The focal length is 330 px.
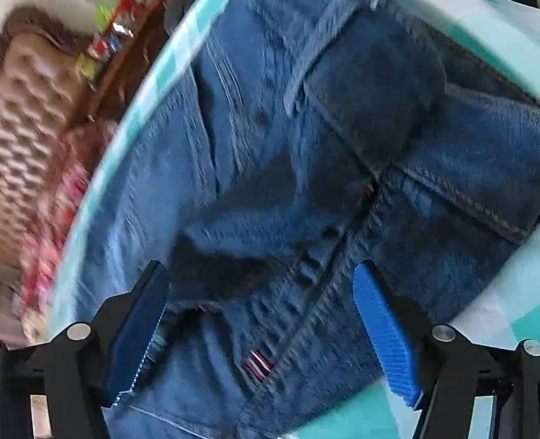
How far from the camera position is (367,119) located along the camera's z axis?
0.390ft

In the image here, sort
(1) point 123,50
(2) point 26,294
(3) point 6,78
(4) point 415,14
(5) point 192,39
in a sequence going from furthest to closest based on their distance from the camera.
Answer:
(2) point 26,294 → (3) point 6,78 → (1) point 123,50 → (5) point 192,39 → (4) point 415,14

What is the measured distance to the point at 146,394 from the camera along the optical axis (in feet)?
0.865

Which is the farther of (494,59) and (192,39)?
(192,39)

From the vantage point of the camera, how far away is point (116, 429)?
314mm

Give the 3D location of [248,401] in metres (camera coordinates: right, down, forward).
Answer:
(-0.011, 0.101, 0.164)

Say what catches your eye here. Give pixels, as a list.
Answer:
- jeans (312, 150)

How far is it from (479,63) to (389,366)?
11.6 cm

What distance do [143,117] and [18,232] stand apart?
2.225m

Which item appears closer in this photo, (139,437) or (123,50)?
(139,437)

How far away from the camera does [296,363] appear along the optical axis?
0.482ft

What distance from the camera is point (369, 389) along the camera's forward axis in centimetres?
12.5

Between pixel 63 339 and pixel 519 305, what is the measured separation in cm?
13.7

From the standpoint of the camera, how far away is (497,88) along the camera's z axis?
0.097 metres

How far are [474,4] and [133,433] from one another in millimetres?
443

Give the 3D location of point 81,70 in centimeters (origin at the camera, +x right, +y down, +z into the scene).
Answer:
(-83.0, -63.2, 116.9)

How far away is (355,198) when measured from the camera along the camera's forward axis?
0.438 feet

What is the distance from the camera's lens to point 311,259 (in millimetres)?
150
